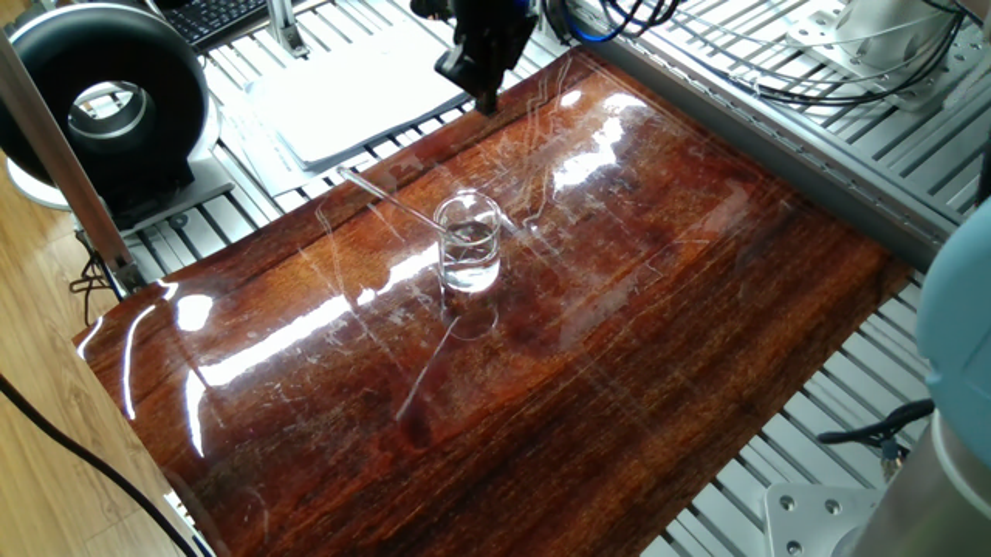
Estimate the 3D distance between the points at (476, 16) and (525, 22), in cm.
9.7
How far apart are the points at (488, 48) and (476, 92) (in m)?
0.051
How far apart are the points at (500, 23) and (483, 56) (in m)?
0.051
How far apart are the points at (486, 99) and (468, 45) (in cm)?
8.9
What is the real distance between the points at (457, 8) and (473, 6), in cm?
2.0
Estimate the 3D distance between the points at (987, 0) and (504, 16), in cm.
37.3
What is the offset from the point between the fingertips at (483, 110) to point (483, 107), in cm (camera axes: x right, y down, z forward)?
0.0, 0.1, -1.6
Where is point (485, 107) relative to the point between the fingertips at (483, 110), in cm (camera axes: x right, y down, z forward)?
0.2, 0.1, -1.7
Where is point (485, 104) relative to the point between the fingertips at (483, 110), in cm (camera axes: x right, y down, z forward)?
0.2, -0.2, -2.0
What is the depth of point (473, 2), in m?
0.614
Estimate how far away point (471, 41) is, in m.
0.648
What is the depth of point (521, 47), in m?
0.716
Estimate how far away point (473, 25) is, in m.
0.633
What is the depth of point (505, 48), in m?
0.688
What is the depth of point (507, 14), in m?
0.624
